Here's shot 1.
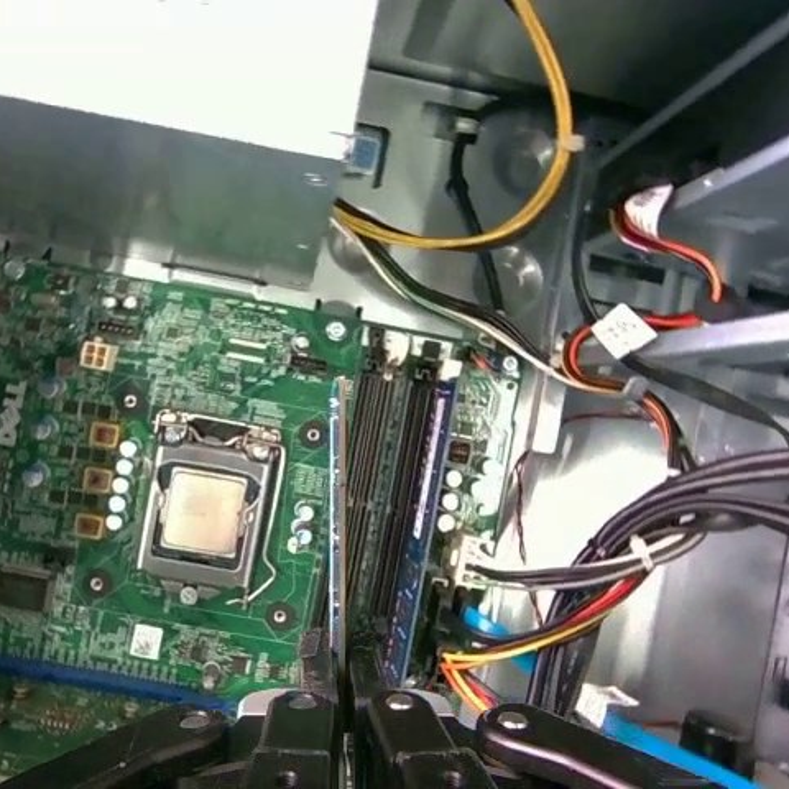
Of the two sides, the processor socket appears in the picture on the left.
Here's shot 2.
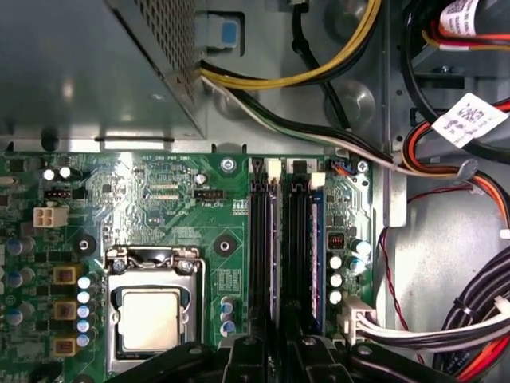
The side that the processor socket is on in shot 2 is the left.
